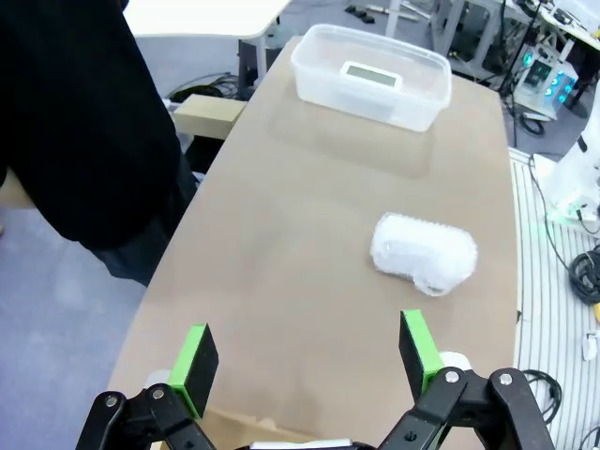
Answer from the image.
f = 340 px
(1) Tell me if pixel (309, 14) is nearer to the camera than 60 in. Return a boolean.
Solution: False
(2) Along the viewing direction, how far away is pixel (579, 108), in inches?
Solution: 90.1 in
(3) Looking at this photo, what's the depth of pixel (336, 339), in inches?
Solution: 18.6 in
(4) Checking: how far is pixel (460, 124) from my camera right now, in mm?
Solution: 708 mm
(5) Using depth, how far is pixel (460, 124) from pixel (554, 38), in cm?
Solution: 209.7 cm
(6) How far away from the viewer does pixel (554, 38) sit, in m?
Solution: 1.688 m
